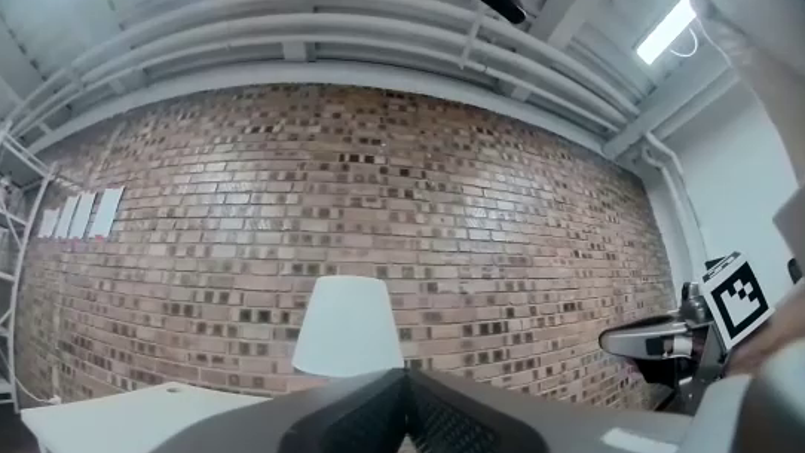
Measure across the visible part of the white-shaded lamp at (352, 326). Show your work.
Real span ≈ 16.5 cm
Edge pixels: (302, 326), (394, 326)
Apparent span = 394 − 302 = 92 px
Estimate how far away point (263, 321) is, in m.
0.73
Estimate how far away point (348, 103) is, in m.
1.10
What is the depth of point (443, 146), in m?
1.14
